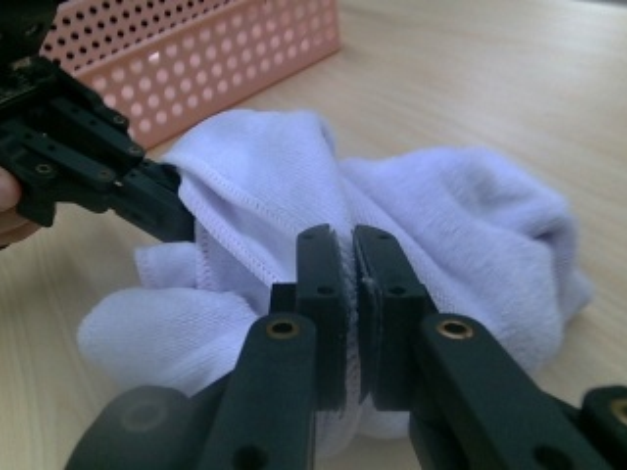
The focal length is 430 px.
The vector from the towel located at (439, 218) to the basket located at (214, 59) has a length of 28.4 cm.
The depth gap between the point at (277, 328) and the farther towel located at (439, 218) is 7.3 cm.
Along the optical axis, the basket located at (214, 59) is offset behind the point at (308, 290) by 27.7 cm.
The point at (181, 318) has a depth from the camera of 14.4 cm.
